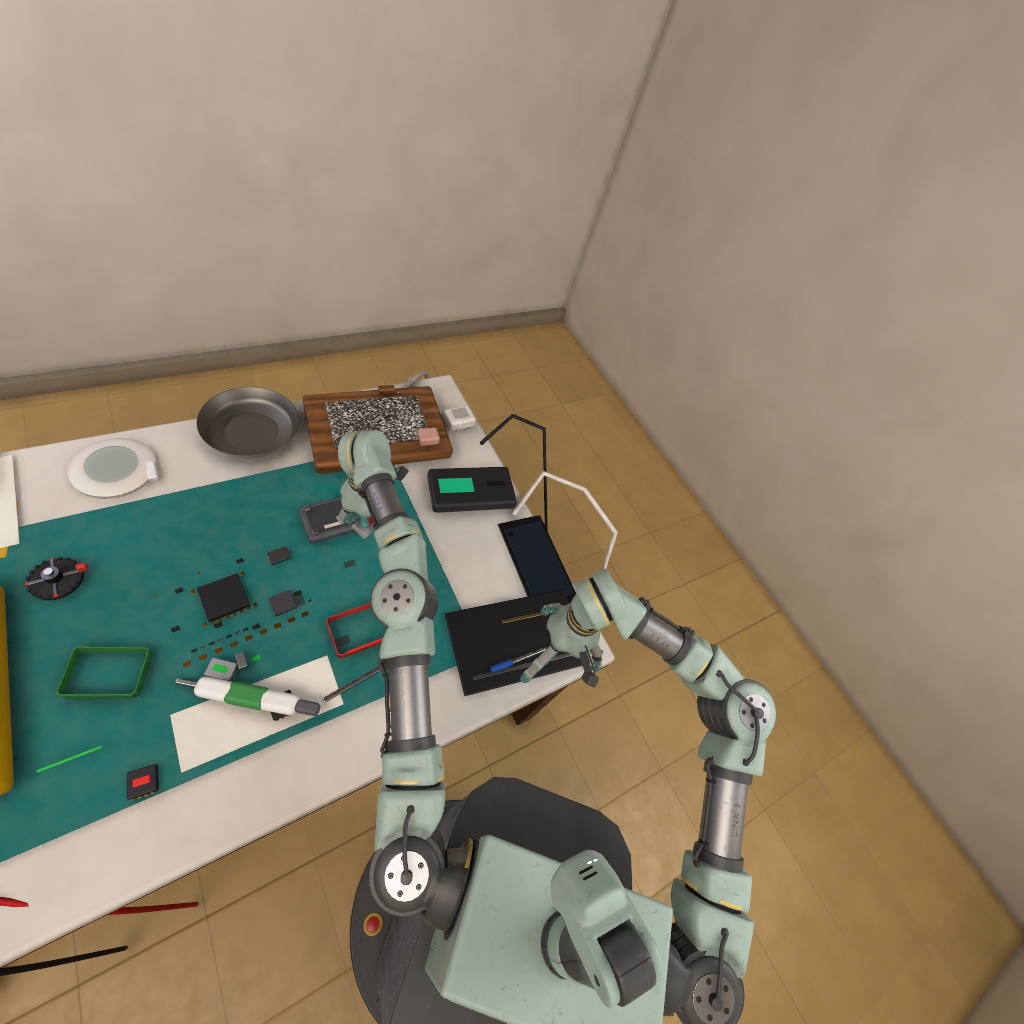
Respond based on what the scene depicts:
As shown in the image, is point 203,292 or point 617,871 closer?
point 617,871

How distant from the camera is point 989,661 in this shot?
1.838 m

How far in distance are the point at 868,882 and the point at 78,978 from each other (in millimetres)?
2517

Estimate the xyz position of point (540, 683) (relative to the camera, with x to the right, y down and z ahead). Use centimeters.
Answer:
(7.1, 42.6, 130.9)

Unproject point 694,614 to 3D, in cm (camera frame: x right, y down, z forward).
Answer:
(83.8, 47.1, 242.2)

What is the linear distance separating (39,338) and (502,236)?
6.868 ft

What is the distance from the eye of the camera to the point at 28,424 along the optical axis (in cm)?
218.9

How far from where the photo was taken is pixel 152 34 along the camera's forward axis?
159.6cm

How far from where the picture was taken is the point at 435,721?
3.951ft

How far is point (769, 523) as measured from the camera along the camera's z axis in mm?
2474

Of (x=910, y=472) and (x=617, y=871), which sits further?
(x=910, y=472)

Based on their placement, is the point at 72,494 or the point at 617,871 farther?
the point at 72,494

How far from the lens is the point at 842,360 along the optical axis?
6.537 ft

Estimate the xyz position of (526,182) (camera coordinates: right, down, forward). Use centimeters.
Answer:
(7.0, -160.0, 256.0)

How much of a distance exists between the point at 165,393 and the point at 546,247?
207.7 centimetres

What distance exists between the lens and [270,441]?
1.510 m

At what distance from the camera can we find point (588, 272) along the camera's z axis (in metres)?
3.096

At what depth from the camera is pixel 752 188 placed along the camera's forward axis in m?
2.114

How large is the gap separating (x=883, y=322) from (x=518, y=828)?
1995 mm

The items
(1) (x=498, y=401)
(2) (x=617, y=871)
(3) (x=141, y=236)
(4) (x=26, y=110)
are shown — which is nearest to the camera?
(2) (x=617, y=871)

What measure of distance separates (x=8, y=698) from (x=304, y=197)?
200.5 centimetres

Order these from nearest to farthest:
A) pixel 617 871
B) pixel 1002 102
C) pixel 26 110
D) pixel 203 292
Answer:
1. pixel 617 871
2. pixel 1002 102
3. pixel 26 110
4. pixel 203 292

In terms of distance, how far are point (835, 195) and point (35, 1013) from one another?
132.93 inches
